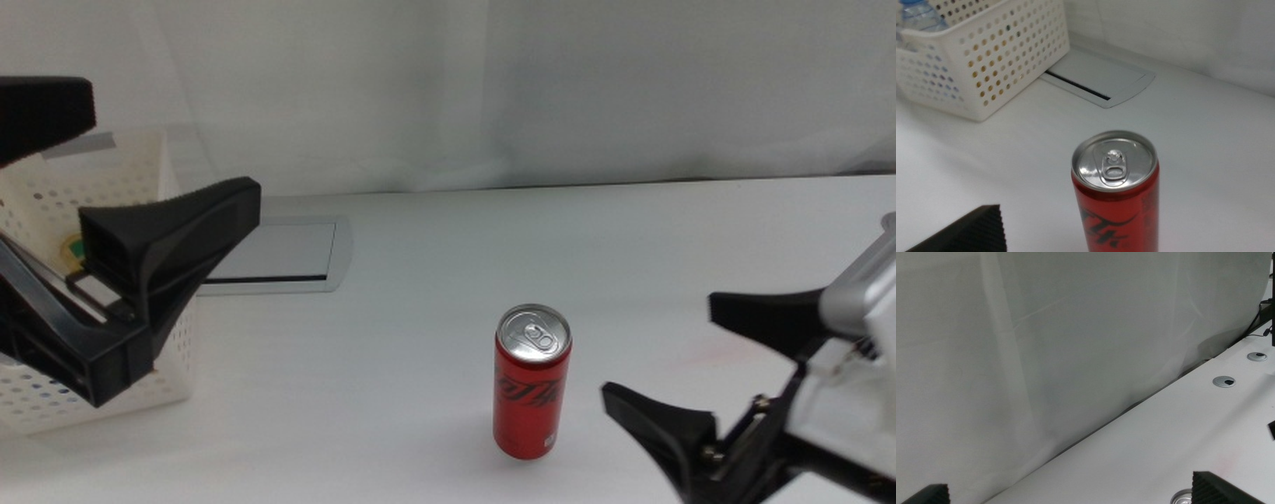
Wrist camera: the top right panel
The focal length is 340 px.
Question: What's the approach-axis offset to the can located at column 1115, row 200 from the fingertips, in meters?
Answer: 0.066 m forward.

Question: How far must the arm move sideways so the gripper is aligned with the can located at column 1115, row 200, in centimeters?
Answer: About 1.6 cm left, I think.

